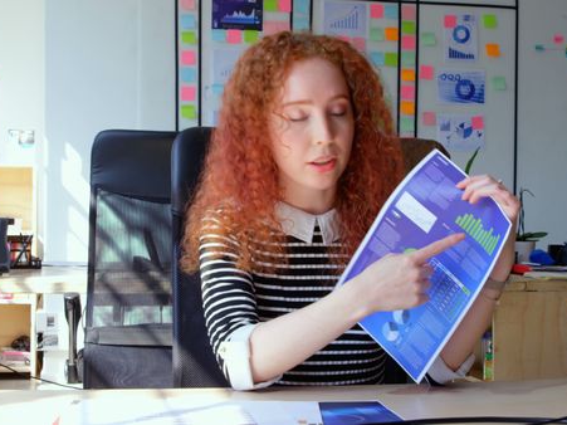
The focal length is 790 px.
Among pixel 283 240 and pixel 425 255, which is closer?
pixel 425 255

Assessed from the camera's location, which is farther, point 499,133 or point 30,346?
point 499,133

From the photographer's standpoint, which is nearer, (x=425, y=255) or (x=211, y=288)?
(x=425, y=255)

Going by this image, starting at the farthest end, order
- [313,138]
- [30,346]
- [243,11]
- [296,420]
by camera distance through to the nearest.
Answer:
[243,11], [30,346], [313,138], [296,420]

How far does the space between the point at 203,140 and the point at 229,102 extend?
0.14 m

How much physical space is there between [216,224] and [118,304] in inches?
52.6

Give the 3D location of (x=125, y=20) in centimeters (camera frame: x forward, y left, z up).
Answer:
(391, 78, 95)

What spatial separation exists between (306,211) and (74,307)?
59.0 inches

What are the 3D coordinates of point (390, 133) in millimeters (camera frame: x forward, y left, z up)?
(1389, -189, 139)

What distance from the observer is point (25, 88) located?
5443mm

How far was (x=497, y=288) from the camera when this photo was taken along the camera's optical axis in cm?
119

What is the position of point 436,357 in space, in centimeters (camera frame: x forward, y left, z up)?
(109, -21, -20)

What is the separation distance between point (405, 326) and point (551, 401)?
0.69 feet

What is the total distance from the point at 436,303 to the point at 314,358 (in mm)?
280

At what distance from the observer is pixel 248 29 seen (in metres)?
4.01

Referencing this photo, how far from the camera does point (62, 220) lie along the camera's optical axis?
3.85 metres

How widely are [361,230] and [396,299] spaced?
13.5 inches

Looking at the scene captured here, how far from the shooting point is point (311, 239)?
129 centimetres

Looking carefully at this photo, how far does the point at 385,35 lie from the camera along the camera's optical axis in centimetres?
411

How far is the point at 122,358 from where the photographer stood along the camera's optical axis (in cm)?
242

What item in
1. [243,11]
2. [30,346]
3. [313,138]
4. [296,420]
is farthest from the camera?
[243,11]

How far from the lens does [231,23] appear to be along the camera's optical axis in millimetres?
3989

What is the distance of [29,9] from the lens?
553 centimetres
